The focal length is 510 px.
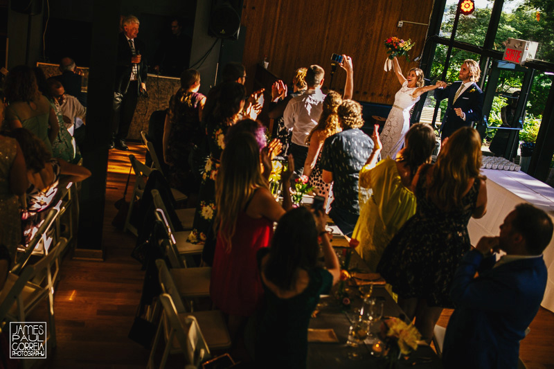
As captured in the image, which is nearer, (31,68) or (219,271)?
(219,271)

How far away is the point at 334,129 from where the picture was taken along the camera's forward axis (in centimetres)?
440

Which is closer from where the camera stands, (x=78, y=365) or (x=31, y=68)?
(x=78, y=365)

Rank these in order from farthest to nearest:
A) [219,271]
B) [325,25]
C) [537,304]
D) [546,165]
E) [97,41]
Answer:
[325,25]
[546,165]
[97,41]
[219,271]
[537,304]

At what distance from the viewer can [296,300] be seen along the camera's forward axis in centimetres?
221

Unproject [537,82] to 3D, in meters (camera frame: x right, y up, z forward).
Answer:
(3.43, 1.34, 6.70)

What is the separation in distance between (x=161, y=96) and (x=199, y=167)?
395 centimetres

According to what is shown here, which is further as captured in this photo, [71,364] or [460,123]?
[460,123]

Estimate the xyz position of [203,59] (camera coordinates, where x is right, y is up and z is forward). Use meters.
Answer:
(-1.11, 1.88, 7.67)

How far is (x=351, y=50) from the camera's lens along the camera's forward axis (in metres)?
9.73

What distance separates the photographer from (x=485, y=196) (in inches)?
120

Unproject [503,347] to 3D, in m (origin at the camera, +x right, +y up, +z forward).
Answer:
(1.06, -0.76, 2.38)

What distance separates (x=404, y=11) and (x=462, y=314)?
27.4 feet

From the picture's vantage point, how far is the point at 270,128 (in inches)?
332

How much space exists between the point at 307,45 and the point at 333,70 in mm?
3190

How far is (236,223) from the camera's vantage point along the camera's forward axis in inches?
105

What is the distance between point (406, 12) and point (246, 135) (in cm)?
812

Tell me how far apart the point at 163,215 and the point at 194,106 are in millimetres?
1467

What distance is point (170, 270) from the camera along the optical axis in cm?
321

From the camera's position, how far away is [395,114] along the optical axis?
7.50 meters

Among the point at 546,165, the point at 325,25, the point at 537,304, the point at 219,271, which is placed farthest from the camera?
the point at 325,25

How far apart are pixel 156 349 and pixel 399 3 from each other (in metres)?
8.37

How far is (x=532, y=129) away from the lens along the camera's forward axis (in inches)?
267
